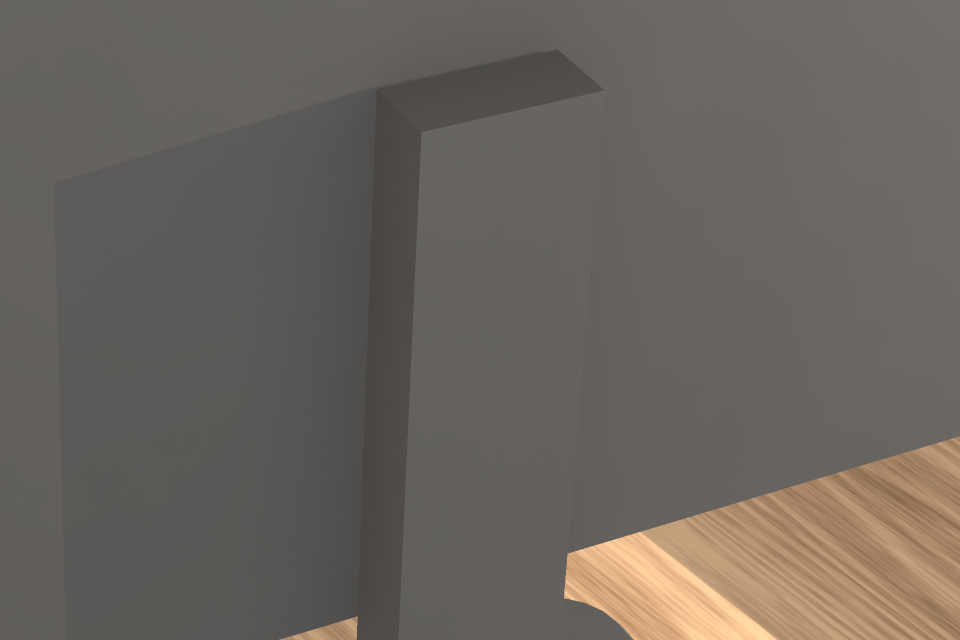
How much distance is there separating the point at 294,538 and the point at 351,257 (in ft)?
0.300

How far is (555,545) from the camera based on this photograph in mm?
923

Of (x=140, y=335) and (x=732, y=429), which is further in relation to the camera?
(x=732, y=429)

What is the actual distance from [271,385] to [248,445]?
0.063 ft

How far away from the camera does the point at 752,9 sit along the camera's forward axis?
0.892m

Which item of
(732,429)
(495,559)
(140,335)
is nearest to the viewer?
(140,335)

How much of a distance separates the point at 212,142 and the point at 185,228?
25mm

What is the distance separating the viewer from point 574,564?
1.132 metres

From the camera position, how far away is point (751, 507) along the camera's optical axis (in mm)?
1167

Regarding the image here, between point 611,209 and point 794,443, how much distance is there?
12.8 centimetres

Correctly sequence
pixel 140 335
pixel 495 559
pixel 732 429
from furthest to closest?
pixel 732 429 → pixel 495 559 → pixel 140 335

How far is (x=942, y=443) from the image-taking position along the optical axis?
1207mm

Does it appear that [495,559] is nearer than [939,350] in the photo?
Yes

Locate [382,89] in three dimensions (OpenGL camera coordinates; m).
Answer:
(-0.026, 0.061, -0.838)

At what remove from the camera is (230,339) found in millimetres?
859

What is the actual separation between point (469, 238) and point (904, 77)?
16.2 cm

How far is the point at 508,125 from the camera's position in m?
0.834

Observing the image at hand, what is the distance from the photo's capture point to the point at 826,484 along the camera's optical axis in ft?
3.875

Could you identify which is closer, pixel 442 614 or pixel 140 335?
pixel 140 335

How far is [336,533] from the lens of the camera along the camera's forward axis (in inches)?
36.00

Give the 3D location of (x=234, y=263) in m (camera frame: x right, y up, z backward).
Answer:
(-0.065, 0.015, -0.846)

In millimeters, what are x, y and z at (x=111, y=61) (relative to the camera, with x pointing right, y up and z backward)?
(-92, 64, -794)

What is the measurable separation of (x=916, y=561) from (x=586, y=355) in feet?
0.857
